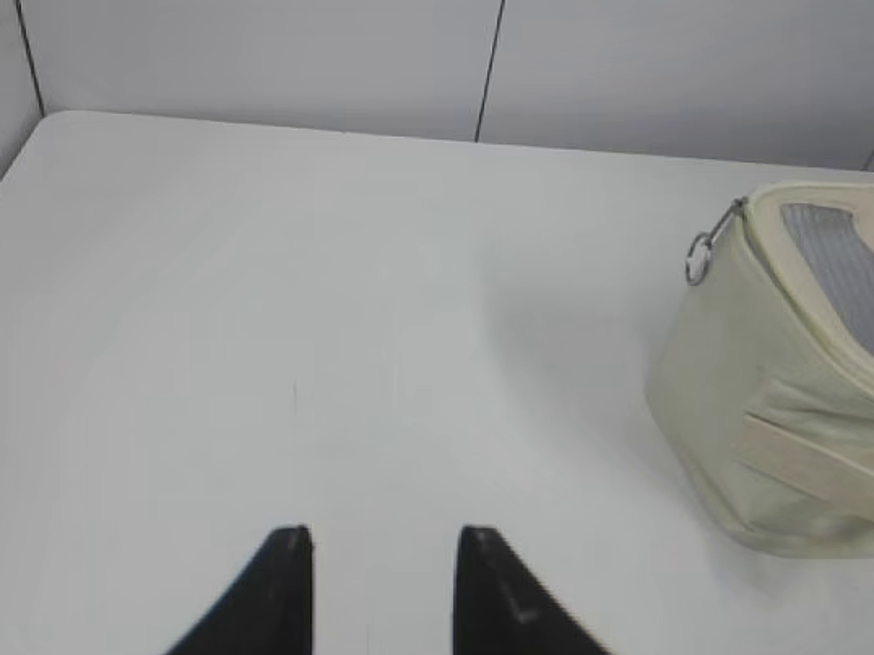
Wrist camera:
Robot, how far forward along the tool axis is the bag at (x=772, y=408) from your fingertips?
20.3 centimetres
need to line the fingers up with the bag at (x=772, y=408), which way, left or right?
Right
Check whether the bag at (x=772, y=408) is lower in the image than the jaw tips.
No
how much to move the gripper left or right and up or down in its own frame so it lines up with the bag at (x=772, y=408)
Right by 16.2 centimetres, then down by 5.9 centimetres
